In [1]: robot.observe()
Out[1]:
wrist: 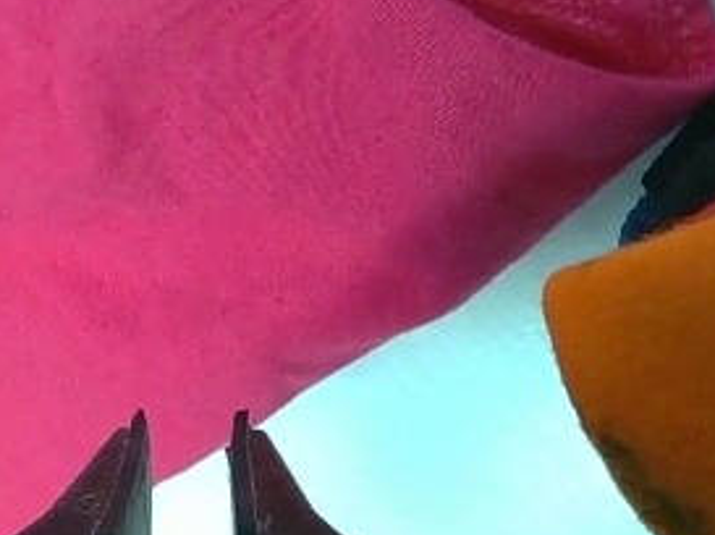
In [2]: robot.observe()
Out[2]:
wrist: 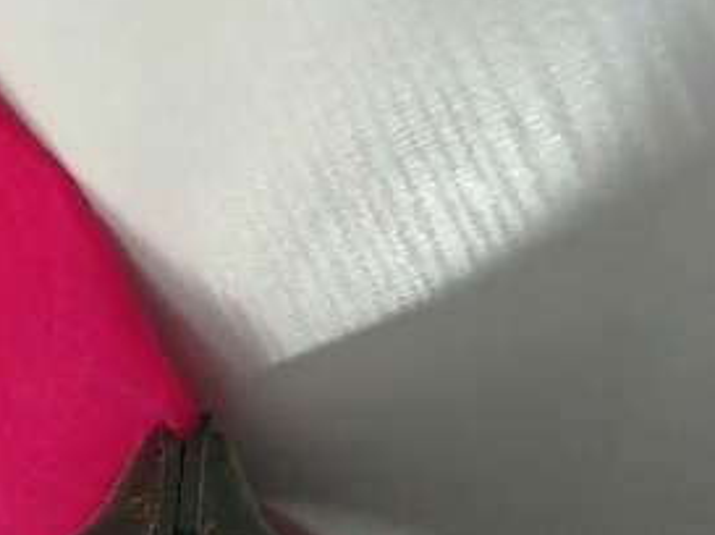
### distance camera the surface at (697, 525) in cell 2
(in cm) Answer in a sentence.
From the lens, the surface at (697, 525) in cell 2 is about 11.8 cm away.

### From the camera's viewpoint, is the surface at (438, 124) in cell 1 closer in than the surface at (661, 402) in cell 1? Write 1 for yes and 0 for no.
0

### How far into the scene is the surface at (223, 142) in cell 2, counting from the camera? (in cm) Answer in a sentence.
From where the picture was taken, the surface at (223, 142) in cell 2 is about 13.3 cm away.

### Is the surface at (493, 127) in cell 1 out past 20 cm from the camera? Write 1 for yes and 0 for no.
0

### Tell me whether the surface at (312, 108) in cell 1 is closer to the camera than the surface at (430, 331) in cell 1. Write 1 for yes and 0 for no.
1

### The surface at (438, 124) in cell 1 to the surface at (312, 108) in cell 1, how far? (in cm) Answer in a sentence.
Measured in 3D, the distance from the surface at (438, 124) in cell 1 to the surface at (312, 108) in cell 1 is 2.1 cm.

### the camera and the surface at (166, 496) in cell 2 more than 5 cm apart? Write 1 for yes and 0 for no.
1

